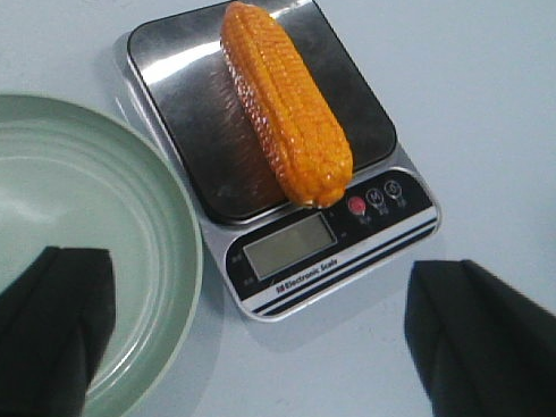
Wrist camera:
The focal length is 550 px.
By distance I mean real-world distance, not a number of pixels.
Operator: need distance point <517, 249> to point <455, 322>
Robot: roughly 32.8 centimeters
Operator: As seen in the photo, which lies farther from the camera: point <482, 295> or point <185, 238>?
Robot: I think point <185, 238>.
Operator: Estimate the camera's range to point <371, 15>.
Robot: About 43.8 centimeters.
